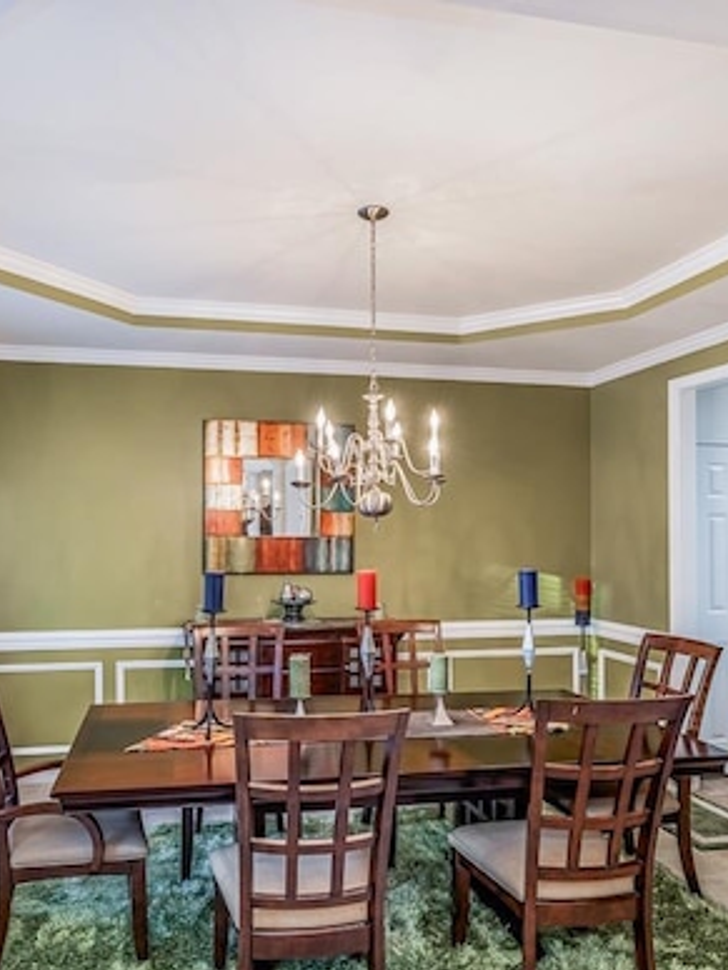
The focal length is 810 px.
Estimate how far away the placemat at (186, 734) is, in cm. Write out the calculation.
Edge pixels: (126, 748), (234, 742)
True size ~ 38.1 cm
Size in pixels = sqrt((234 - 126)**2 + (748 - 742)**2) = 108 px
Depth = focal length * true size / size in pixels = 810 * 38.1 / 108 = 285.8 cm
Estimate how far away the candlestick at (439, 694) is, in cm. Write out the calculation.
Edge pixels: (436, 652), (443, 727)
True size ~ 27.8 cm
Size in pixels = sqrt((443 - 436)**2 + (727 - 652)**2) = 75 px
Depth = focal length * true size / size in pixels = 810 * 27.8 / 75 = 300.2 cm
